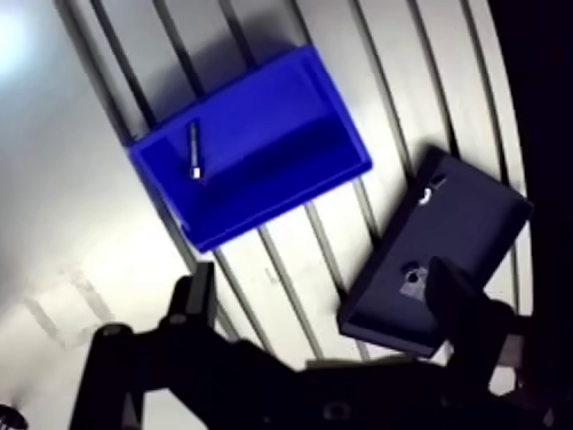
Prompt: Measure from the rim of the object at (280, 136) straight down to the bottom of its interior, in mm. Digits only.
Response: 69

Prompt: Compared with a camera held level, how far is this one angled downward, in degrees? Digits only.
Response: 65

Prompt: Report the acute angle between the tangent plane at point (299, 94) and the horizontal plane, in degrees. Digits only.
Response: 2

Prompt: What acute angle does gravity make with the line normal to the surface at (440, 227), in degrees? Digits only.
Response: 1

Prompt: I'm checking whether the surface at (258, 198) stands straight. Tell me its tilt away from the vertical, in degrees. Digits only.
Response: 3

